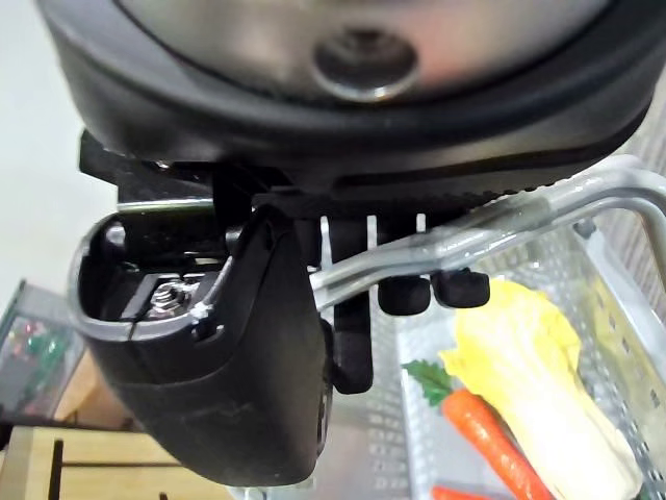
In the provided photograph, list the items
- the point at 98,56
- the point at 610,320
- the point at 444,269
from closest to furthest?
the point at 98,56
the point at 444,269
the point at 610,320

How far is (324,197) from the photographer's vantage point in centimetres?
7.5

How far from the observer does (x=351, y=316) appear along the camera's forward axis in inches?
4.49

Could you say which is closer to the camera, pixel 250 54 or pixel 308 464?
pixel 250 54

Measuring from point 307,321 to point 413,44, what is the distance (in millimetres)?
60

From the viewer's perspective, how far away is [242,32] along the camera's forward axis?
0.140ft

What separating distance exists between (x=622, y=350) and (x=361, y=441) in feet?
0.657

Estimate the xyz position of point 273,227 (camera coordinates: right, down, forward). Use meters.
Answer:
(-0.014, -0.006, 0.065)

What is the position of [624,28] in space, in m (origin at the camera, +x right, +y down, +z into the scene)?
(0.042, -0.034, 0.045)

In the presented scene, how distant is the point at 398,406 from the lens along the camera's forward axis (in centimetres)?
31.2

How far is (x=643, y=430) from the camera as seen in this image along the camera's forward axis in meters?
0.190

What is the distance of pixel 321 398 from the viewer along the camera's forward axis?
0.084 m

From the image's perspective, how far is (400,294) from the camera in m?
0.116

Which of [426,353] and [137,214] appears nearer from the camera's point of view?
[137,214]

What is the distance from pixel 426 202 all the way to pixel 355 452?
0.254 meters

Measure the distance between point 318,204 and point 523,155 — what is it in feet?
0.147

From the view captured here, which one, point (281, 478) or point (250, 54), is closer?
point (250, 54)

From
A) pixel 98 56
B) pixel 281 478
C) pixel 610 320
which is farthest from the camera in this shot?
pixel 610 320

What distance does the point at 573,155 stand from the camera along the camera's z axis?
6.1cm

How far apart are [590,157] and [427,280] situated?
62mm

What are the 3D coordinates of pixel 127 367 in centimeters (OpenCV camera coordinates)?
(-3.2, 1.7, 4.8)

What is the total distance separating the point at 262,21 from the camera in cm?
4.1

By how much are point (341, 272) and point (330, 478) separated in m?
0.225
